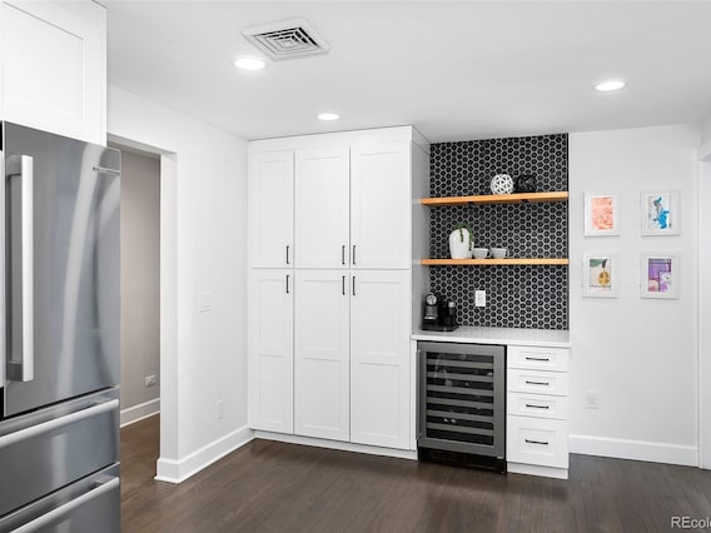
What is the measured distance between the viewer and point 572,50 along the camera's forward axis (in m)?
2.48

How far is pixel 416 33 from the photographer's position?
2299 mm

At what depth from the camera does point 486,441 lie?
3.71 metres

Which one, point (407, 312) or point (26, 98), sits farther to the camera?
point (407, 312)

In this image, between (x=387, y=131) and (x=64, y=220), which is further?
(x=387, y=131)

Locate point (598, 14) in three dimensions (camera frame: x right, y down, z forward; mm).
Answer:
(946, -980, 2124)

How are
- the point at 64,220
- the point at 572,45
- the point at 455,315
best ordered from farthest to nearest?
the point at 455,315 → the point at 572,45 → the point at 64,220

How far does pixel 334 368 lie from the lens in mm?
4058

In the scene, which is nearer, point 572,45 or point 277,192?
point 572,45

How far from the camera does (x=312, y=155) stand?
13.4 ft

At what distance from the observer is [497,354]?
3673mm

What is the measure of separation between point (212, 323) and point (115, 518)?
196 cm

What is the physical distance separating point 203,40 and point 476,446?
299 centimetres

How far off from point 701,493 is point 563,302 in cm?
147

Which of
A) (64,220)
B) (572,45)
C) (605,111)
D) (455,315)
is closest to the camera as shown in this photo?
(64,220)

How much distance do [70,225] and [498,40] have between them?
1.87 m

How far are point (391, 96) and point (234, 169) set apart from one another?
1.48m

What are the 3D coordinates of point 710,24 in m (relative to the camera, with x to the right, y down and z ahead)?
(1.44, -0.98, 2.22)

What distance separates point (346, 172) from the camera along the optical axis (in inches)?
158

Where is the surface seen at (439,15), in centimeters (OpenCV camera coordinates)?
(33, -98, 214)

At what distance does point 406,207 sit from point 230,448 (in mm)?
2199

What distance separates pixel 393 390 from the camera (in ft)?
12.9

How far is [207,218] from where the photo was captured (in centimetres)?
380
